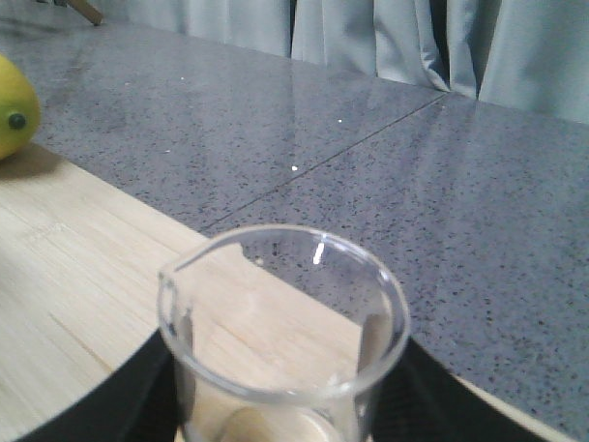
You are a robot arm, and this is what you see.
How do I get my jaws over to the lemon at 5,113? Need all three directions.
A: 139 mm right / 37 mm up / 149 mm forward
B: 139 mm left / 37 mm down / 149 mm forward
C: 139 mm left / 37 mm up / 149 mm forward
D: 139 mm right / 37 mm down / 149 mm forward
C
